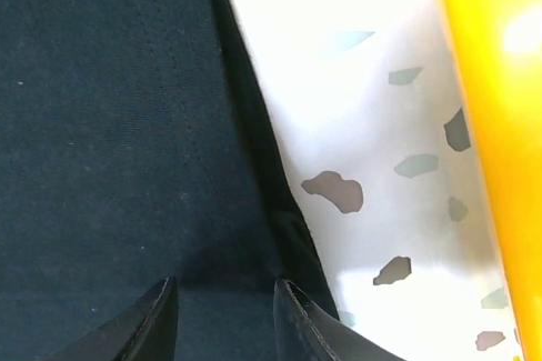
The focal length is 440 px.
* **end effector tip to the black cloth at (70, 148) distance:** 7.1 cm
